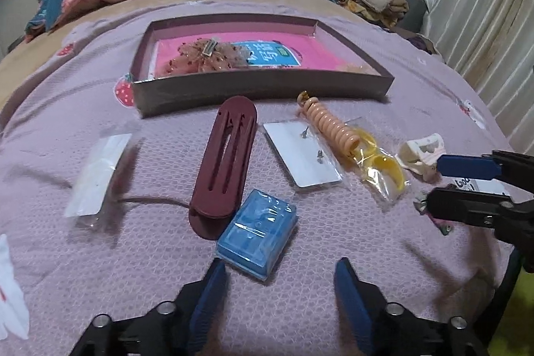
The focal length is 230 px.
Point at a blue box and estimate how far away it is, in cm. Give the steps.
Location: (253, 243)
Edges: (238, 267), (276, 198)
Apparent size = sqrt((276 - 238)**2 + (267 - 198)**2) = 79 px
Real size ~ 4.4 cm
Distance = focal length * real size / apparent size = 230 * 4.4 / 79 = 12.8 cm
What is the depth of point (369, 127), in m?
0.22
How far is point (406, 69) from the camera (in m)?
0.37
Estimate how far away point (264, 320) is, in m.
0.12
